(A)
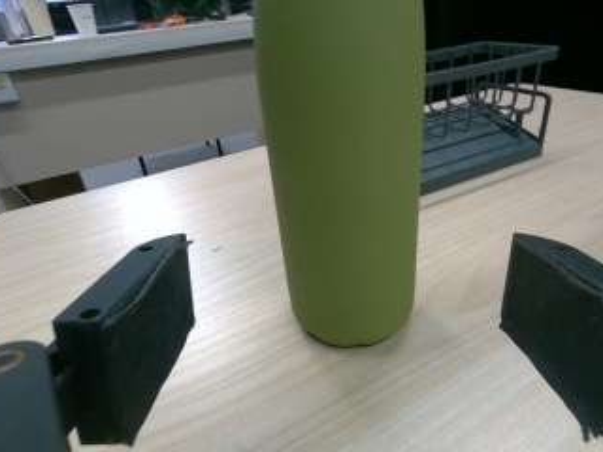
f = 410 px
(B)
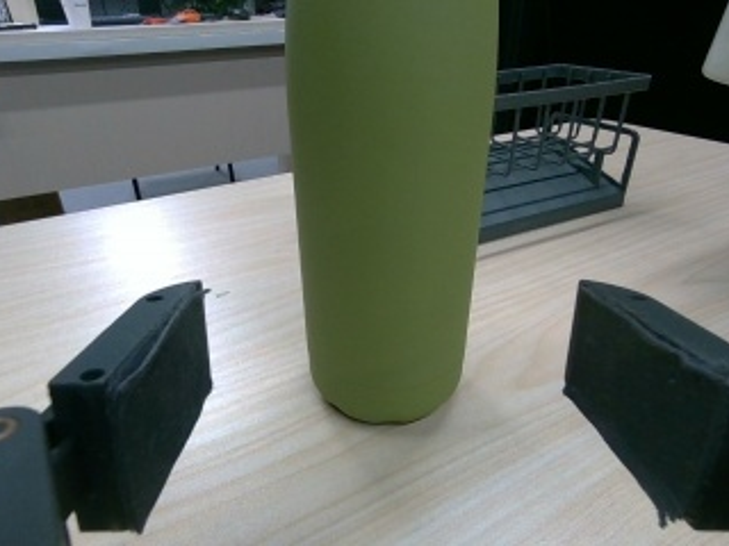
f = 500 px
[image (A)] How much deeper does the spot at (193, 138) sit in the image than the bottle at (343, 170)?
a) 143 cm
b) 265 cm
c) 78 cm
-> a
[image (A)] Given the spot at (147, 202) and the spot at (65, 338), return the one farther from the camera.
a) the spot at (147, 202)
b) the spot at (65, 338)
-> a
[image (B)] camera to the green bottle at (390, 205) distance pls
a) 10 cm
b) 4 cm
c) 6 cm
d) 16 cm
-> d
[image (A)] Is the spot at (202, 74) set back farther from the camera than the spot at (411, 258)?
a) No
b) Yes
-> b
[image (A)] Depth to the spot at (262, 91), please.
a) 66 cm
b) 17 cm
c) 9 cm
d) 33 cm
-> b
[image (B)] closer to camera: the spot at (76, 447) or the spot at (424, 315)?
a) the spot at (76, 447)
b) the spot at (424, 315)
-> a
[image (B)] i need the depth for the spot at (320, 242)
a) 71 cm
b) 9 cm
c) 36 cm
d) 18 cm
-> d
